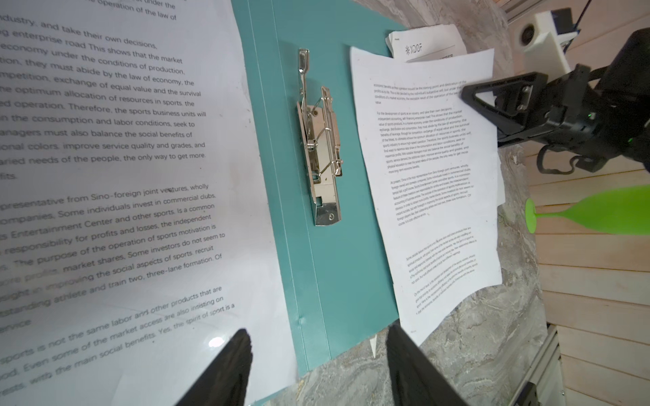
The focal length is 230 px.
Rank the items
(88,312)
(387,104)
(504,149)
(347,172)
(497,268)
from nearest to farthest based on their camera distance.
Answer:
1. (88,312)
2. (347,172)
3. (387,104)
4. (497,268)
5. (504,149)

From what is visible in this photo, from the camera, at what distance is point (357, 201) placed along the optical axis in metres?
0.22

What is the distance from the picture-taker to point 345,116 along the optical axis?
22.2cm

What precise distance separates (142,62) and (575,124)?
0.40m

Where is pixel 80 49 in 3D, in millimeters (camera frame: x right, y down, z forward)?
(-128, -81, 122)

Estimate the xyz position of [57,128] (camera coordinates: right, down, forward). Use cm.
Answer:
(-13.3, -3.9, 11.5)

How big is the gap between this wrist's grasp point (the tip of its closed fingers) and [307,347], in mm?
103

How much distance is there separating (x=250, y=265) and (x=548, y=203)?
72.5 cm

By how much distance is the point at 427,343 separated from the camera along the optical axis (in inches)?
10.70

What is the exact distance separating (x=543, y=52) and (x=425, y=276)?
297mm

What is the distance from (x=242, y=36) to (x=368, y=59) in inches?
5.38

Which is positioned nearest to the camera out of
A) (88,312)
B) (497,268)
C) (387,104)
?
(88,312)

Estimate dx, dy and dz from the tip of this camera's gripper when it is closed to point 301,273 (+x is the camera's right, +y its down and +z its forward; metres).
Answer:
(-0.013, -0.002, 0.091)

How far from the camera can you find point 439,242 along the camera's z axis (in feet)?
0.97

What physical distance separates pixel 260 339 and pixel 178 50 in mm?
190

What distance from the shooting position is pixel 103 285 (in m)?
0.12

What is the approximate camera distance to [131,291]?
127mm

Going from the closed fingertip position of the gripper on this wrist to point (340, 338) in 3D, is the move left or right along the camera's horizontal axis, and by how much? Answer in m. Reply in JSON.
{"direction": "right", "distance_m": 0.020}

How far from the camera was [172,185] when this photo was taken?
14.1cm

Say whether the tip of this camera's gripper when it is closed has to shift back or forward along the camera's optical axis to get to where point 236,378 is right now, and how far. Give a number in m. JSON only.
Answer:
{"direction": "back", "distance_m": 0.017}

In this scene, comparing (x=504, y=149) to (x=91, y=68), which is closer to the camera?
(x=91, y=68)

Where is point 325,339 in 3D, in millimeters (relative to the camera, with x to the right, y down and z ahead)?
(5, 103, 192)

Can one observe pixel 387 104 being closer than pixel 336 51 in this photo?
No

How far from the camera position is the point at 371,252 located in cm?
22.9

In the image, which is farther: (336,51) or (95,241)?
(336,51)

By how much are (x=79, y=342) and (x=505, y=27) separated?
0.81 m

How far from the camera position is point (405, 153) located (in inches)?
10.54
